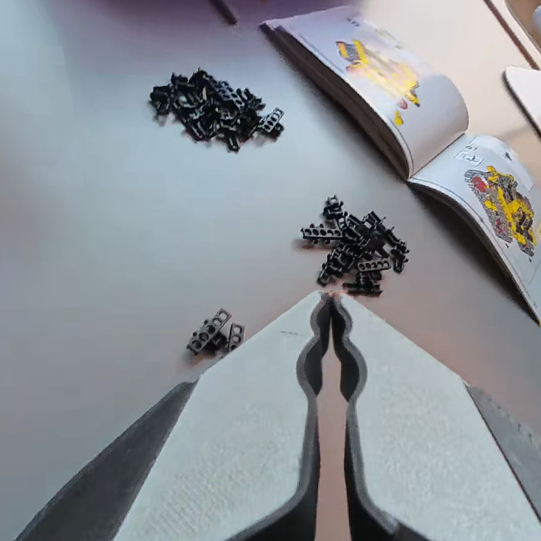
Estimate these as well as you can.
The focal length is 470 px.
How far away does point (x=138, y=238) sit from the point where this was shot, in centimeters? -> Point (x=138, y=238) sits about 18.5cm away.
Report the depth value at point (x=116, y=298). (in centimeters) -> 16.8cm or so.
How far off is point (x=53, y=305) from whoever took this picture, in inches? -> About 6.2in from the camera.
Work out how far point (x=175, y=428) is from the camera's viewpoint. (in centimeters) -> Depth: 8.5cm.
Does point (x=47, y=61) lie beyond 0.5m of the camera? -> no
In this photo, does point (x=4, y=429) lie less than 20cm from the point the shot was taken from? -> yes
